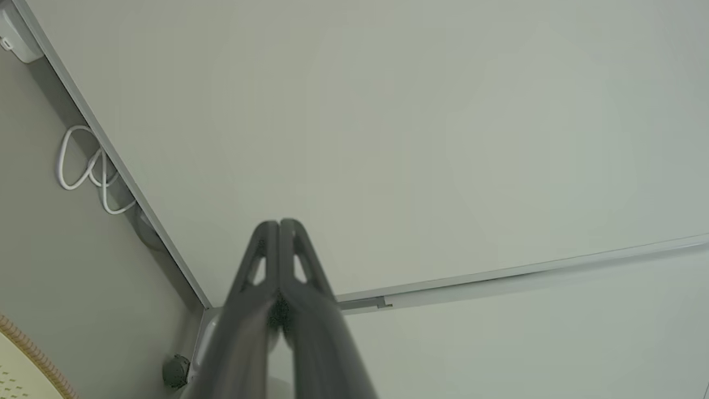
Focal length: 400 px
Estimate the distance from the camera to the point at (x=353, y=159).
Estimated at 732 millimeters.
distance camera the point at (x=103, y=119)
Roughly 650 millimeters.
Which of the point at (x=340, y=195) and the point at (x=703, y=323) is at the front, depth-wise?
That would be the point at (x=340, y=195).
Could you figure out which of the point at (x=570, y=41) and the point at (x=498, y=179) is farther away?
the point at (x=498, y=179)
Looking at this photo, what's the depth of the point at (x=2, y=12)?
Close to 545 millimeters.
